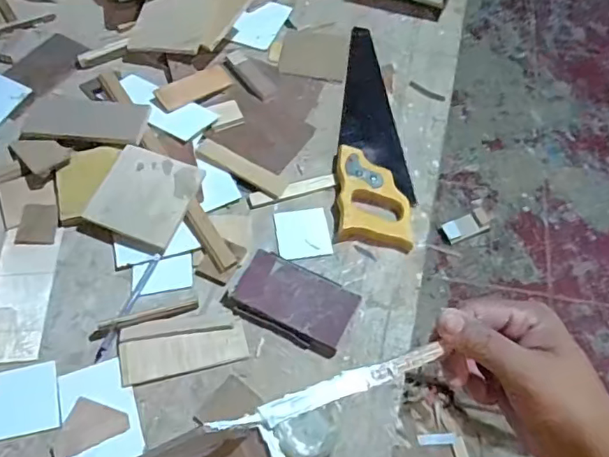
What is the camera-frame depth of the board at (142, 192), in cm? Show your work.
Edges: (166, 156), (118, 243)
Real size parallel to the image plane ~ 12.5 cm
Size in the image = sqrt((166 - 118)**2 + (243 - 156)**2) = 99 px
Focal length ~ 530 px
Depth = focal length * real size / size in the image = 530 * 12.5 / 99 = 66.9 cm
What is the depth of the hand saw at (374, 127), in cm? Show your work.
Edges: (367, 29), (367, 244)
Real size parallel to the image plane ~ 30.7 cm
Size in the image = 244 - 29 = 215 px
Depth = focal length * real size / size in the image = 530 * 30.7 / 215 = 75.7 cm
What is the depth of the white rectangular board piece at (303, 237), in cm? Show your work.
Edges: (276, 237), (329, 230)
Real size parallel to the image plane ~ 6.9 cm
Size in the image = sqrt((329 - 276)**2 + (237 - 230)**2) = 53 px
Depth = focal length * real size / size in the image = 530 * 6.9 / 53 = 69.0 cm
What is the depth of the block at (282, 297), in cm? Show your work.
Edges: (240, 276), (346, 328)
Real size parallel to the image plane ~ 13.7 cm
Size in the image = sqrt((346 - 240)**2 + (328 - 276)**2) = 118 px
Depth = focal length * real size / size in the image = 530 * 13.7 / 118 = 61.5 cm
